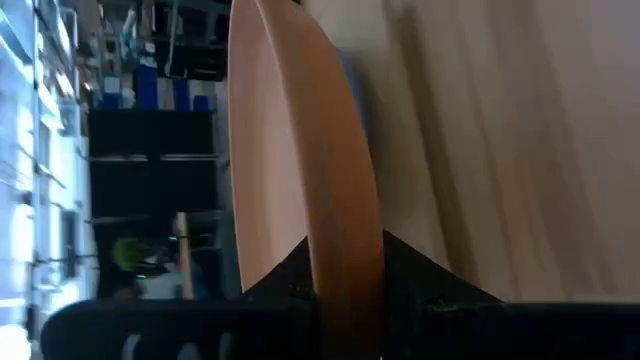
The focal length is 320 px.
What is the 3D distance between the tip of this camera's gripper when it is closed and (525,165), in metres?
0.125

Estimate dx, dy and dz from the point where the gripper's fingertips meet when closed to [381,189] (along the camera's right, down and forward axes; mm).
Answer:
(41, -14, 171)

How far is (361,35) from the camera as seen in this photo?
0.960 ft

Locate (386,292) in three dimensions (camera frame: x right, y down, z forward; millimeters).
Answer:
(15, 26, 77)

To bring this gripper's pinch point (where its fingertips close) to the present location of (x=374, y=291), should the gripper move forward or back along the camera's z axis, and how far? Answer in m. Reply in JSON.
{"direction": "back", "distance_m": 0.039}

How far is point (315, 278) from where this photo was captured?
0.219 ft

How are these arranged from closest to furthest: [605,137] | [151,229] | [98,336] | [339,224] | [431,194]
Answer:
[98,336], [339,224], [605,137], [431,194], [151,229]

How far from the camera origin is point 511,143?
0.601 feet

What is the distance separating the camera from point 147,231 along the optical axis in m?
3.007

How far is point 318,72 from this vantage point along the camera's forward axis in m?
0.081

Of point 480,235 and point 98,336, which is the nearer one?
point 98,336

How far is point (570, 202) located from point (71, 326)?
0.195 meters

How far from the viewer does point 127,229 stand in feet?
9.663

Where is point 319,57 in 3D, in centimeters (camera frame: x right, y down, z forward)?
(-0.1, -3.3, 8.5)

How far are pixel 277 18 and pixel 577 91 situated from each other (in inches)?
5.94

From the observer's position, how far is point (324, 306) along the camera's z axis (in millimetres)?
67

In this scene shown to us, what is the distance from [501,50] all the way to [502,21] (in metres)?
0.016

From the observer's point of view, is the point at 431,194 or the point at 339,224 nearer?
the point at 339,224

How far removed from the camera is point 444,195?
22.4 cm

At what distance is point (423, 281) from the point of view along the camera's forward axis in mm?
66

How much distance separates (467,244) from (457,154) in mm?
59

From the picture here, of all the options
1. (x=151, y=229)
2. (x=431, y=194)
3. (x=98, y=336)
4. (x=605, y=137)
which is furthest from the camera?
(x=151, y=229)

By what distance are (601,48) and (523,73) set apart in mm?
34

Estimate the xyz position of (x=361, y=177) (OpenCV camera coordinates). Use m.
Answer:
(0.009, -0.001, 0.076)

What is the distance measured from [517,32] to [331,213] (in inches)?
6.88

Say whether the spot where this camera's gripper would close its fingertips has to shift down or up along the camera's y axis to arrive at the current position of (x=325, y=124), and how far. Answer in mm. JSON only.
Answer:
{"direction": "up", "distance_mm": 33}

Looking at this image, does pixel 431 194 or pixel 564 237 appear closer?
pixel 564 237
